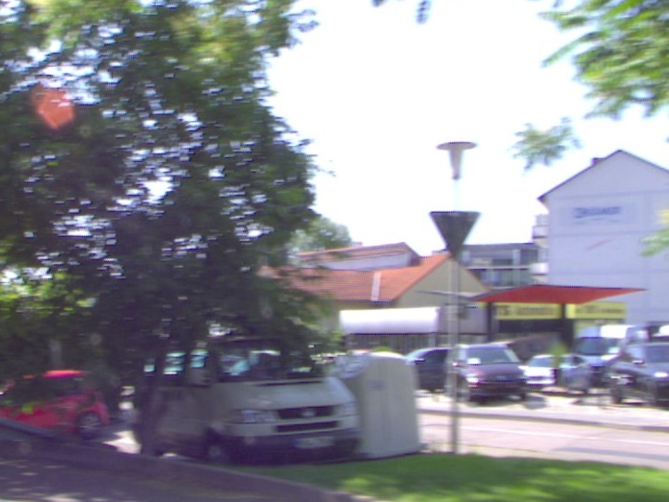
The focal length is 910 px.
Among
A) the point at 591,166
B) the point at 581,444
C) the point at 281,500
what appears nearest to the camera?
the point at 281,500

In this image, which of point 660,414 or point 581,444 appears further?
point 660,414

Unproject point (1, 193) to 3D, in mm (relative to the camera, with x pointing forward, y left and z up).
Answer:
(9695, 3670, 631)

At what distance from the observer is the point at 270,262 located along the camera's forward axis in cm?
1015

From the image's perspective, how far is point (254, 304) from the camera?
10.6m

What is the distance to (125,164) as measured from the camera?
32.1ft

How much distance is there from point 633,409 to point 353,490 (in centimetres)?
1861

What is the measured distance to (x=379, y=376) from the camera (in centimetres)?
1373

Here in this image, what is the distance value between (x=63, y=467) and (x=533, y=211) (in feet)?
222

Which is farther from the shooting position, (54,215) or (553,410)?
(553,410)

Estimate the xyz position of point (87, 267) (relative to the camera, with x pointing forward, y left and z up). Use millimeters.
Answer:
(9915, 2770, -165)

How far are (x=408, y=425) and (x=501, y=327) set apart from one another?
40441 mm

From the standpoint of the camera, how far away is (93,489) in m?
8.08

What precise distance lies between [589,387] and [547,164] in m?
24.7

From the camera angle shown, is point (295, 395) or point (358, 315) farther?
point (358, 315)

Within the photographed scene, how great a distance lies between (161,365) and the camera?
10.9 m

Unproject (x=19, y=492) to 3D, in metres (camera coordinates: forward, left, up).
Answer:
(7.87, 2.88, -2.12)

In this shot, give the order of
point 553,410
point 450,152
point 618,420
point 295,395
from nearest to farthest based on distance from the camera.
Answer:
point 295,395 → point 450,152 → point 618,420 → point 553,410

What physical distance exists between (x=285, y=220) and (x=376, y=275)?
5497cm

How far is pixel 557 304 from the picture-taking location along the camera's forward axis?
153 feet

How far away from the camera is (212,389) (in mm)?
11477

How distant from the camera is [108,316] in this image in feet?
31.6

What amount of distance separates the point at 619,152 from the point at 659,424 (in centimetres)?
5376
